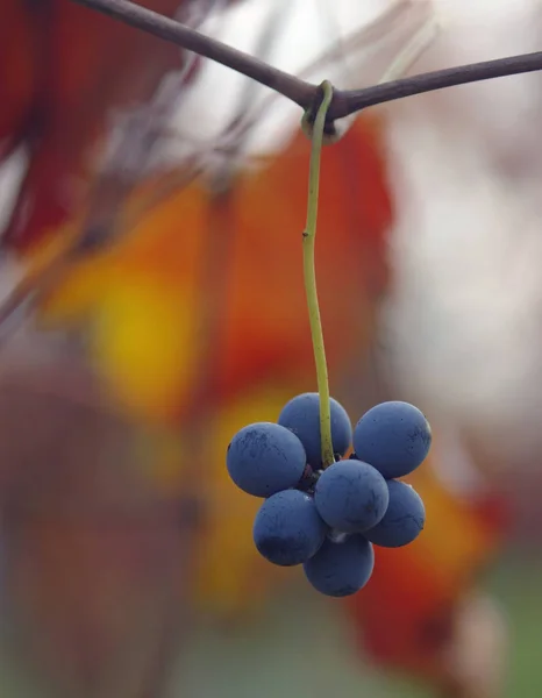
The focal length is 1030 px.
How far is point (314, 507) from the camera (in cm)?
17.6
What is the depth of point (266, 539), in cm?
17.5
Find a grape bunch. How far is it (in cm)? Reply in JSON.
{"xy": [332, 491], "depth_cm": 16.9}
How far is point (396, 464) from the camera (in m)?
0.18
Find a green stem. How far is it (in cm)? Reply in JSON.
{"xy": [313, 276], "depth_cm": 16.8}
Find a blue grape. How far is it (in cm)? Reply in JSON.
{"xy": [289, 528], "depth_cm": 17.3}
